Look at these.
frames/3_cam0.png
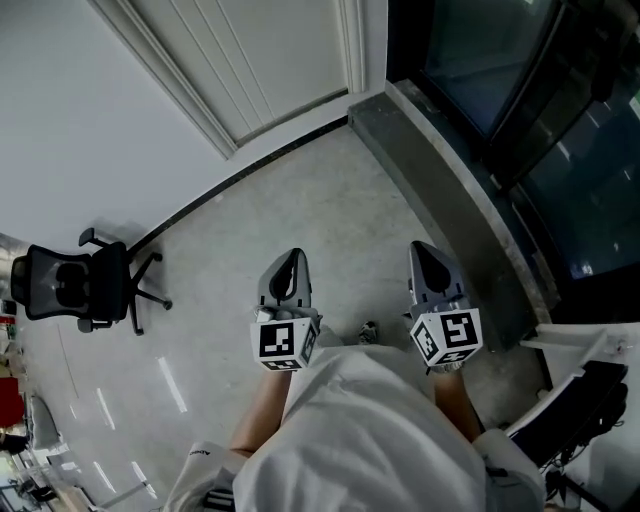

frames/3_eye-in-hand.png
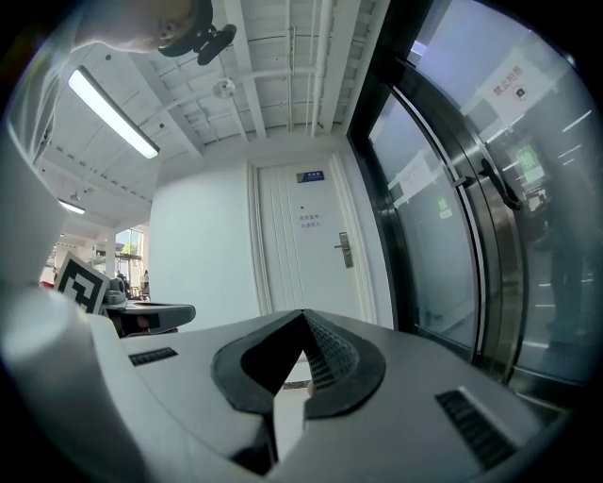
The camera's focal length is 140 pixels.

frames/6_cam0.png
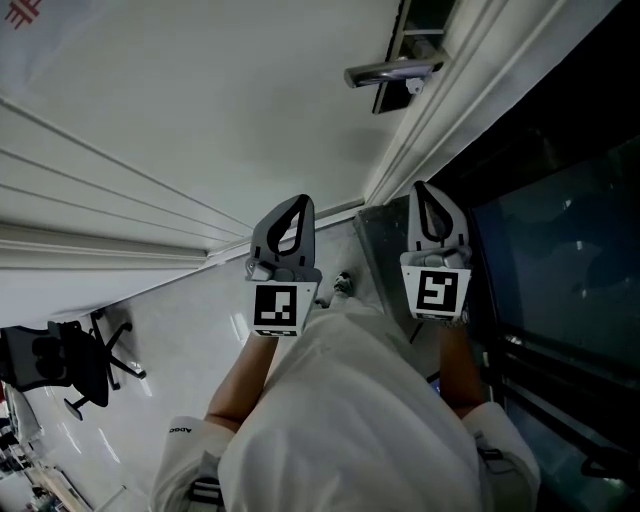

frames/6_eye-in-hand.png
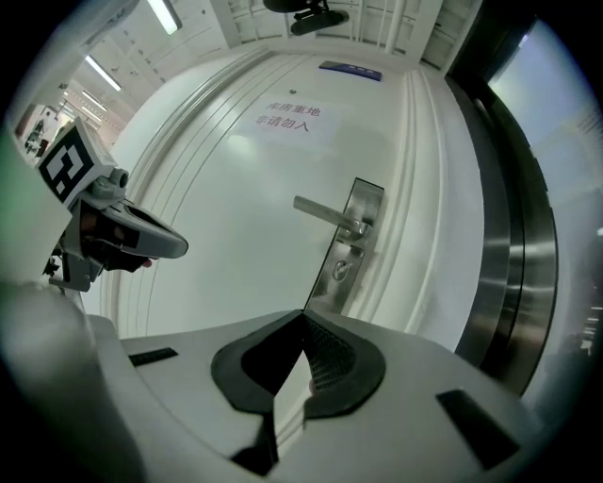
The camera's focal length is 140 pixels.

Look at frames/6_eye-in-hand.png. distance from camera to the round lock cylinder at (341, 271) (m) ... 0.26
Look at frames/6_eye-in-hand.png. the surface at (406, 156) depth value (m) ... 0.27
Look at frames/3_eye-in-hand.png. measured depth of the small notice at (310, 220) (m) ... 1.34
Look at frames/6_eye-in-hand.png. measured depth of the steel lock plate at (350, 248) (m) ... 0.26
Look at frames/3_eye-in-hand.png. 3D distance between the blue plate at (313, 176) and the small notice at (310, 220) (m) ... 0.49
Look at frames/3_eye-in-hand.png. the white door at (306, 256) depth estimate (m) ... 1.28
